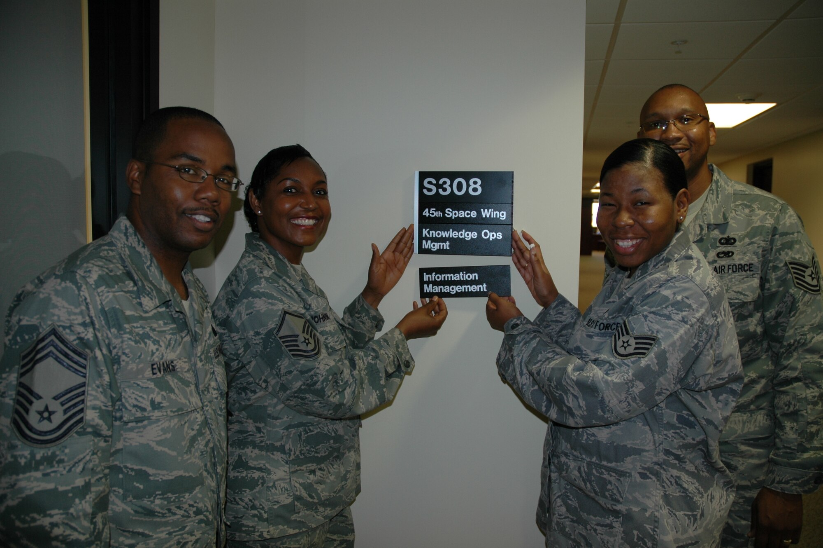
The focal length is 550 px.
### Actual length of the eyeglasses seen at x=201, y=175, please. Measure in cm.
About 14.9 centimeters, I think.

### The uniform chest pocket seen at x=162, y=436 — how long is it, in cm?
18.8 centimeters or so.

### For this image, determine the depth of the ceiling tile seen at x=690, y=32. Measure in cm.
Looks like 212.2 centimeters.

